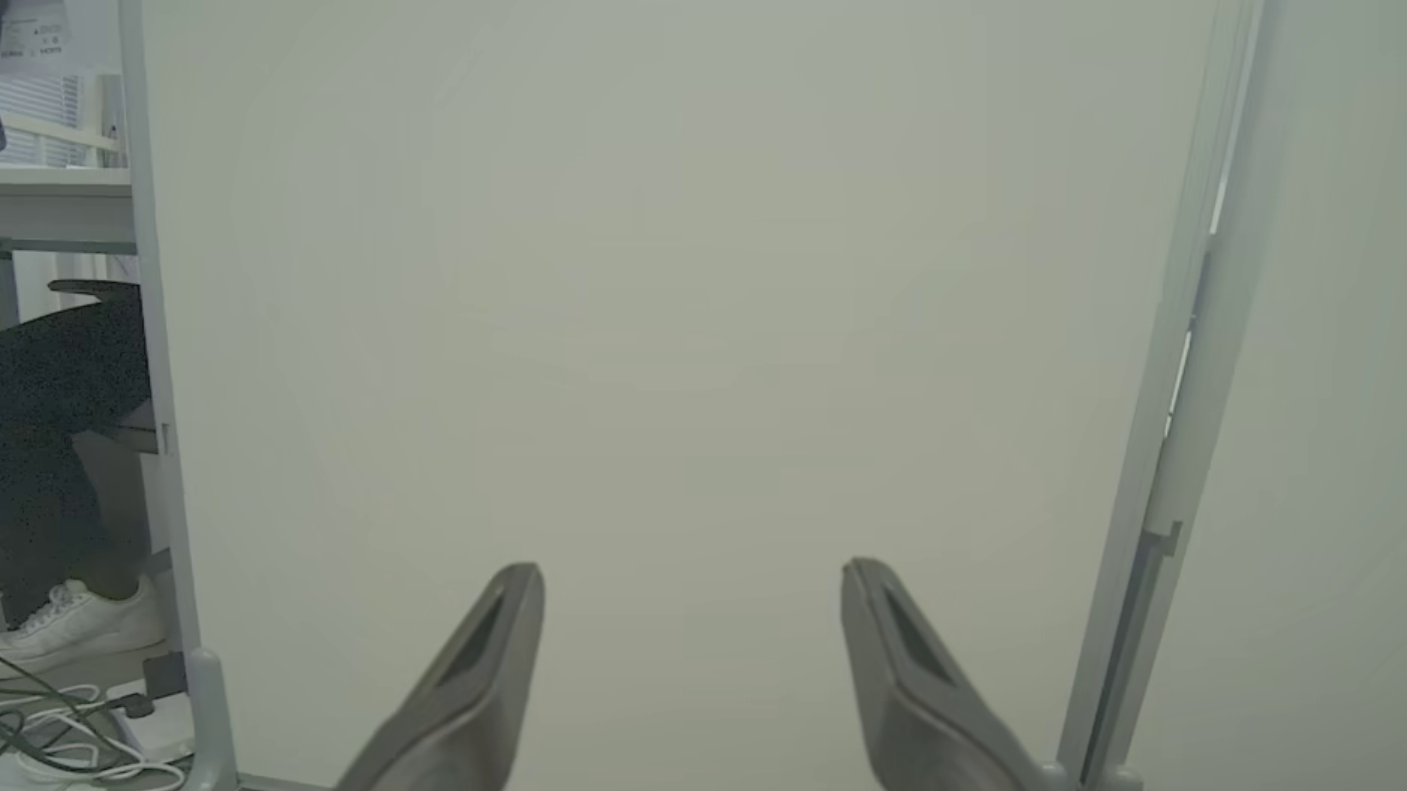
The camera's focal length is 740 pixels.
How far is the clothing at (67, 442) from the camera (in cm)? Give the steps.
Real span ≈ 40.1 cm
Opposite edges: (28, 321), (102, 552)
Apparent span = √((102 - 28)² + (552 - 321)²) = 243 px
Depth = focal length × real span / apparent span = 740 × 40.1 / 243 = 122.1 cm
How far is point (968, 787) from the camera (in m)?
0.07
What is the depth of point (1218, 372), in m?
0.62
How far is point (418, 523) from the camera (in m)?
0.75
